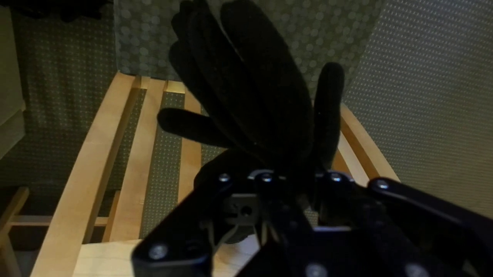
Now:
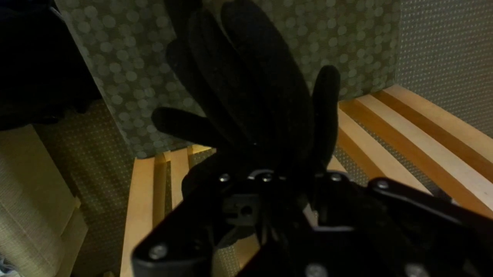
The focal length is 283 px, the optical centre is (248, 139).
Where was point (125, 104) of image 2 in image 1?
[131, 20]
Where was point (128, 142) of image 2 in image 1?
[119, 54]
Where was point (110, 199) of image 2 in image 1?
[57, 117]
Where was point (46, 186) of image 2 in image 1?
[1, 74]
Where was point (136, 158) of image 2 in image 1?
[119, 71]
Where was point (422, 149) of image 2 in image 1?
[338, 147]
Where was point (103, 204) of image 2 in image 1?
[48, 119]
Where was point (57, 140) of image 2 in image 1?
[28, 38]
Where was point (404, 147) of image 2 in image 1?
hidden
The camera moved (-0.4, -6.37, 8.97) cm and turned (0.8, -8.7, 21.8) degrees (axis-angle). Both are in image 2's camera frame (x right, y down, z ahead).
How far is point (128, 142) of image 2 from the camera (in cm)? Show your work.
Match in image 1: (119, 54)
Lens distortion: small
With the camera's turn undone = (119, 54) rotated by (-0.8, 8.7, -21.8) degrees = (148, 106)
Disparity in y = 106 - 142 = -36 px
Pixels from centre = 106 - 139 = -33 px
Depth = (focal length × move down - pixels from centre × move ahead) / disparity = (283 × (-6.37) - (-33) × 8.97) / (-36) = (-1802.71 - (-296.01)) / (-36) = -1506.7 / (-36) = 41.9 cm
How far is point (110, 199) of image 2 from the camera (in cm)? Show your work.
Match in image 1: (57, 117)
Lens distortion: small
With the camera's turn undone = (57, 117) rotated by (-0.8, 8.7, -21.8) degrees = (119, 181)
Disparity in y = 181 - 199 = -18 px
Pixels from centre = 181 - 139 = 42 px
Depth = (focal length × move down - pixels from centre × move ahead) / disparity = (283 × (-6.37) - 42 × 8.97) / (-18) = (-1802.71 - 376.74) / (-18) = -2179.45 / (-18) = 121.1 cm
